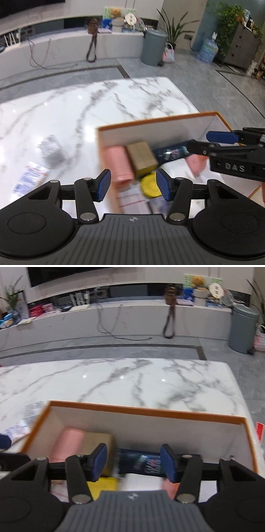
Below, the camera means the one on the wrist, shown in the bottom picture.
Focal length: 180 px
Estimate the distance between the camera and the dark shampoo bottle at 145,460. Answer in millimetres. Roughly is fine.
=> about 258mm
Work out how far the orange-rimmed white box at 144,412 is from point 119,301. Answer in millimetres. Roughly is fine.
=> about 1664mm
So how much further back is the marble table at 113,380 than the orange-rimmed white box at 144,412, then in millimetres? Roughly is fine.
=> about 240mm
Who's farther from the camera here, point 77,275 or the pink cylinder at 69,443?
=> point 77,275
Work out how far the pink cylinder at 69,443 is from the marble table at 113,380. Answer in millimetres. Roughly is fine.
=> about 242mm
Give me the range from the camera to point 171,269. Answer in millimetres. Roughly is fine.
=> about 1334mm
